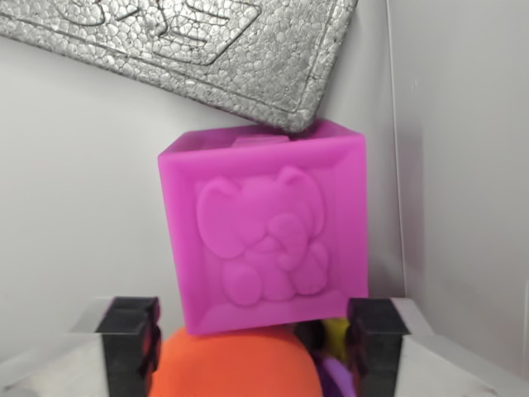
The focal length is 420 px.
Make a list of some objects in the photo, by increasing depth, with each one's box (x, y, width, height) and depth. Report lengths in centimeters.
- pink elephant block: [159, 121, 209, 213]; 11.6 cm
- orange ball: [150, 328, 172, 69]; 11.9 cm
- purple plastic object: [320, 357, 36, 40]; 13.8 cm
- yellow object: [322, 318, 27, 47]; 15.7 cm

